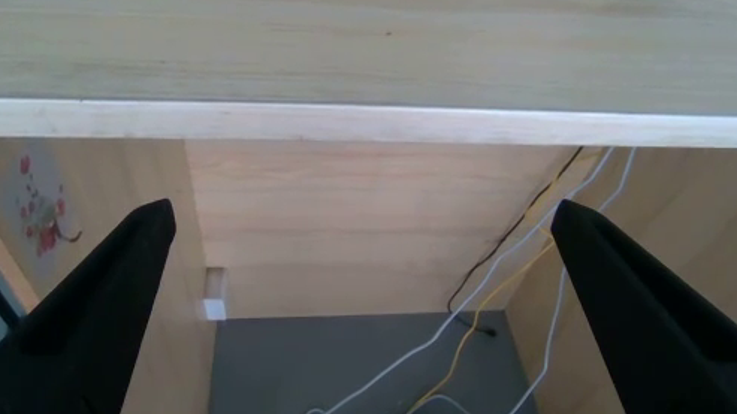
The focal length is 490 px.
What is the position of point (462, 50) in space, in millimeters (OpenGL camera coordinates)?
(49, 82, -269)

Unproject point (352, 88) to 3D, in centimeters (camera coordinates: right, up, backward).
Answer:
(-0.8, 5.4, -22.9)

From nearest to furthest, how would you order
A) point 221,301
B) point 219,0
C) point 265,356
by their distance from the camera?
point 219,0 → point 221,301 → point 265,356

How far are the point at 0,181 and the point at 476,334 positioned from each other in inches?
43.47

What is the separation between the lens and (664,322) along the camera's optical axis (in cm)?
9.4

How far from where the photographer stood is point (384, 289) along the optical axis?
1150 millimetres

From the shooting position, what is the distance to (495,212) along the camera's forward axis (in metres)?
1.014

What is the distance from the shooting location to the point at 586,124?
24.4 cm

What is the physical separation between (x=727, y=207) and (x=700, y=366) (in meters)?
0.753

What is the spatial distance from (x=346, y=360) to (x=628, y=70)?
38.06 inches

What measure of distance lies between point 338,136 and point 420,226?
80.3 cm

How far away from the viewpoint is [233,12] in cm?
27.3

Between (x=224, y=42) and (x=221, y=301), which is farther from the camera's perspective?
(x=221, y=301)

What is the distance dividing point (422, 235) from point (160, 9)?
2.683 feet

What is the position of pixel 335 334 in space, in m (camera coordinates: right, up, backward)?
(-0.082, -0.306, -1.160)

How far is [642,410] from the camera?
0.323 feet

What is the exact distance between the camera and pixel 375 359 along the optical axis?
44.63 inches

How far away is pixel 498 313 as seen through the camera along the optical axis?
1.264 m

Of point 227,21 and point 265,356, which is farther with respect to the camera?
point 265,356

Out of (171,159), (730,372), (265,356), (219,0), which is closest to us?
(730,372)

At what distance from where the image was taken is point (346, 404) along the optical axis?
1.058 meters

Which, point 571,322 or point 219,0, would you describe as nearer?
point 219,0

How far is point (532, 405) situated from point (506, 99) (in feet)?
3.506
